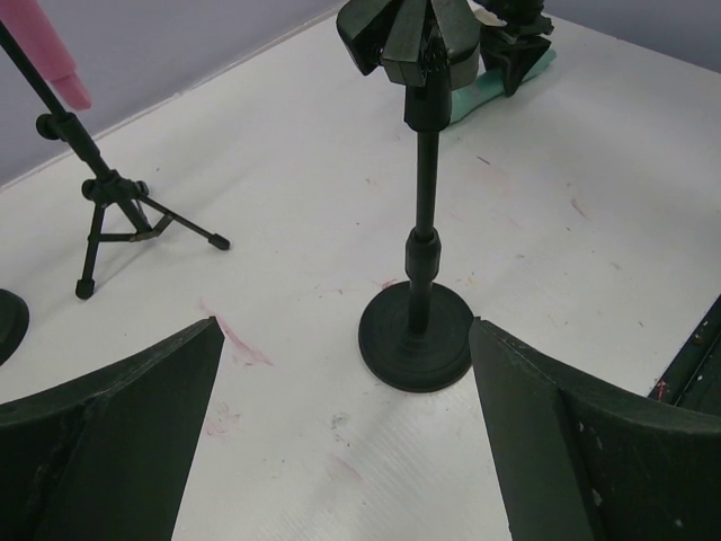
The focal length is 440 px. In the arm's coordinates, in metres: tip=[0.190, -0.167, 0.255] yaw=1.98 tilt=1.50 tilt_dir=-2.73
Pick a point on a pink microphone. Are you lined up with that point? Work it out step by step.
Pink microphone: pixel (26, 21)
Spot straight below the gripper: (381, 481)
Offset right in the image ≈ -0.270 m
Offset up in the image ≈ 0.303 m
Image right, in the arm's axes = (cos(yaw), sin(yaw)) = (cos(1.98), sin(1.98)) = (-0.398, 0.917)
Image up, in the arm's axes = (-sin(yaw), cos(yaw)) = (-0.917, -0.398)
Move = offset right · image right + offset up · image up = -0.270 · (-0.398, 0.917) + 0.303 · (-0.917, -0.398) = (-0.170, -0.368) m
Target = tip + move = (0.190, -0.167) + (-0.170, -0.368) = (0.020, -0.535) m
Distance to move = √((-0.170)² + (-0.368)²) = 0.405 m
Lined up (within 0.02 m)? 0.405 ≥ 0.02, so no
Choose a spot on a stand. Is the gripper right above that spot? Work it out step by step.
Stand: pixel (108, 188)
Spot straight below the gripper: (381, 481)
Offset right in the image ≈ -0.250 m
Offset up in the image ≈ 0.241 m
Image right, in the arm's axes = (cos(yaw), sin(yaw)) = (cos(1.98), sin(1.98)) = (-0.398, 0.917)
Image up, in the arm's axes = (-sin(yaw), cos(yaw)) = (-0.917, -0.398)
Move = offset right · image right + offset up · image up = -0.250 · (-0.398, 0.917) + 0.241 · (-0.917, -0.398) = (-0.121, -0.325) m
Target = tip + move = (0.190, -0.167) + (-0.121, -0.325) = (0.069, -0.492) m
Distance to move = √((-0.121)² + (-0.325)²) = 0.347 m
Lined up (within 0.02 m)? 0.347 ≥ 0.02, so no
